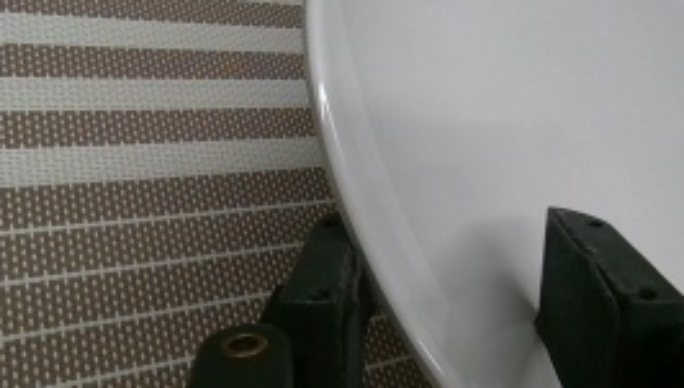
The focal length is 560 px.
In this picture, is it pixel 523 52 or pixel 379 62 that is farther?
pixel 523 52

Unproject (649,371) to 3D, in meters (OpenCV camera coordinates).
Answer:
(0.040, 0.023, 0.068)

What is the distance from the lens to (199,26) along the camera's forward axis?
188mm

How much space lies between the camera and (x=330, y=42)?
0.10 metres

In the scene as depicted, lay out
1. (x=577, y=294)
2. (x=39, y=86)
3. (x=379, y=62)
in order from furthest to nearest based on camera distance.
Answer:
1. (x=39, y=86)
2. (x=379, y=62)
3. (x=577, y=294)

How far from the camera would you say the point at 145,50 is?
0.584ft

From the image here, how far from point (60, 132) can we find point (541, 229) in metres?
0.12

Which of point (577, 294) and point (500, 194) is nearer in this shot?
point (577, 294)

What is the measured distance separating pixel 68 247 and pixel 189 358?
0.04 m

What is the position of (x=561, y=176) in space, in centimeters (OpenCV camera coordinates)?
(5.2, -0.4, 12.8)

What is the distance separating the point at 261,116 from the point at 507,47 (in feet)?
0.26

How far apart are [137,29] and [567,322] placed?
15.3 centimetres

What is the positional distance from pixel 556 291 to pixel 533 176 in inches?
1.56

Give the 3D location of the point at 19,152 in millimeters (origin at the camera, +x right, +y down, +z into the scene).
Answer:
(-80, -10, 150)

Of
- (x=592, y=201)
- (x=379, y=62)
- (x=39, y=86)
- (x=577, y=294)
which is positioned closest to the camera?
(x=577, y=294)

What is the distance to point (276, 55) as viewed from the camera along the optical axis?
0.19 metres

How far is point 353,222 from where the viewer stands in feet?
0.29

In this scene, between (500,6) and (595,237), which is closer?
(595,237)

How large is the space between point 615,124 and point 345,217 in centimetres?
10.3

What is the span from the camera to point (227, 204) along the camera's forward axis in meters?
0.16

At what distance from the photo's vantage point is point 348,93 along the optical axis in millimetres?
98

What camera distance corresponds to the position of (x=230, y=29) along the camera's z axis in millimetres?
192

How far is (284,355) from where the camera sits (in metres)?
0.07
